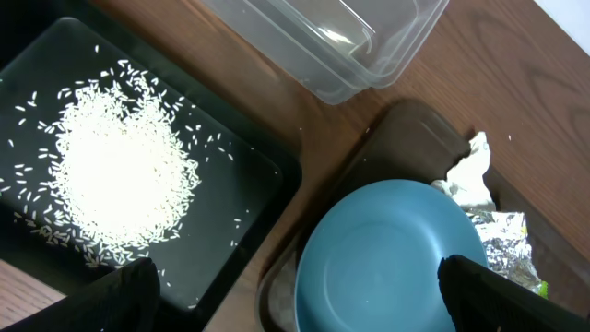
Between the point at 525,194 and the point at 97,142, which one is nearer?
the point at 97,142

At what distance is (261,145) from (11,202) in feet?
0.68

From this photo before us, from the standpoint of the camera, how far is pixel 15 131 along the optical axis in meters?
0.24

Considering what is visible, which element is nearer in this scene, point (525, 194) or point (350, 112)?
point (350, 112)

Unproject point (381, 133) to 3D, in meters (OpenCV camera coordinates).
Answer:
(0.094, -0.037, 0.336)

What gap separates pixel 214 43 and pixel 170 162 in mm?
127

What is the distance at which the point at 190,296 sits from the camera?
267 millimetres

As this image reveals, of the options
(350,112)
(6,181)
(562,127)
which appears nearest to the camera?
(6,181)

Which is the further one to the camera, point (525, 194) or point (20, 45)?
point (525, 194)

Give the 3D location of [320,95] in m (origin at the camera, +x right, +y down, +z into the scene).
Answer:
(0.024, -0.075, 0.318)

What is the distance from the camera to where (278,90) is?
1.025ft

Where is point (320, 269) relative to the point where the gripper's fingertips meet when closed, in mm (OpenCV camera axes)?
(23, 68, 198)

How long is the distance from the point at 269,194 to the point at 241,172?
34 millimetres

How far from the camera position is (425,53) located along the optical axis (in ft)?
1.22

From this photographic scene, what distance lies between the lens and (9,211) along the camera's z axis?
0.24 meters

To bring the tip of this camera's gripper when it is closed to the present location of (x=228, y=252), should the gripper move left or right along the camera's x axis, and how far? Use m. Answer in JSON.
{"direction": "left", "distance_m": 0.064}

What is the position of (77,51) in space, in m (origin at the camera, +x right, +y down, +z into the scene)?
(-0.195, -0.102, 0.263)

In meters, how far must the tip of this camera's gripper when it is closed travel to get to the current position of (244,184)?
0.20

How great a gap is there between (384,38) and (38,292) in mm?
410

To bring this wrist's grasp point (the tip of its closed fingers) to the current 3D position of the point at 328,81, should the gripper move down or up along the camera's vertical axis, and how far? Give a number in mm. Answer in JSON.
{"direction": "up", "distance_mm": 114}

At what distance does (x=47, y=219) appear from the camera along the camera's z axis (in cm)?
24.4

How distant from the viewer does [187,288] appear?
268mm

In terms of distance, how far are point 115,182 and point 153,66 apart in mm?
109

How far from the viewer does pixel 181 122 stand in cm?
28.0

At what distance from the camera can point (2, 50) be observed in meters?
0.24

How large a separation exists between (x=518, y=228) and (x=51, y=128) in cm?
46.0

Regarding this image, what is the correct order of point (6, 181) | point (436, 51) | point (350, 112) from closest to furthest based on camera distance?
point (6, 181), point (350, 112), point (436, 51)
